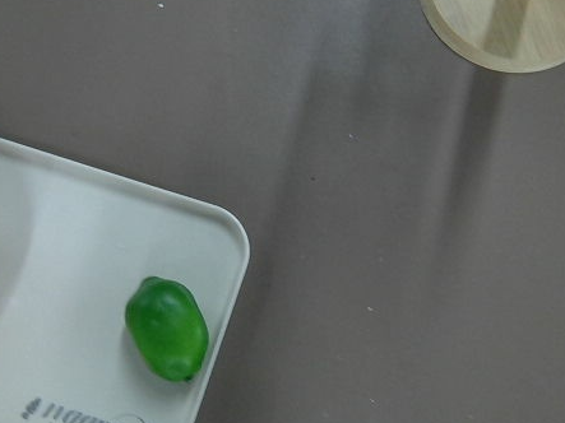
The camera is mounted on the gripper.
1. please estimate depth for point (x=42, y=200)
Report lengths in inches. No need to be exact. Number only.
17
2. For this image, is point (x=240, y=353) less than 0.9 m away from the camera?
yes
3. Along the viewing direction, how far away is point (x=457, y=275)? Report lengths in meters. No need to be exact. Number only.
0.43
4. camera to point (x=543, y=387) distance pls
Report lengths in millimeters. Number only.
417
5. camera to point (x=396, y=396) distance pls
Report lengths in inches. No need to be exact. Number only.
16
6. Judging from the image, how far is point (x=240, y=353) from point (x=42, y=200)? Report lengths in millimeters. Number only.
184
